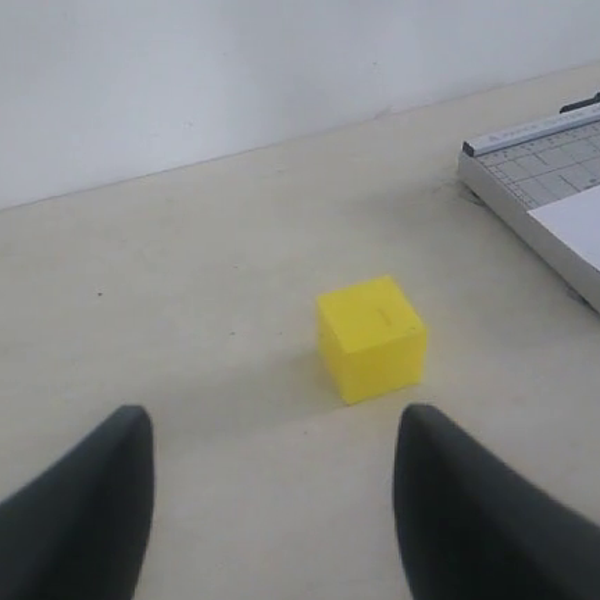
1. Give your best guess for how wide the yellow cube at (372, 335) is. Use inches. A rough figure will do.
About 3 inches
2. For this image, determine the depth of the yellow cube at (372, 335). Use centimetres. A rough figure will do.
About 47 centimetres
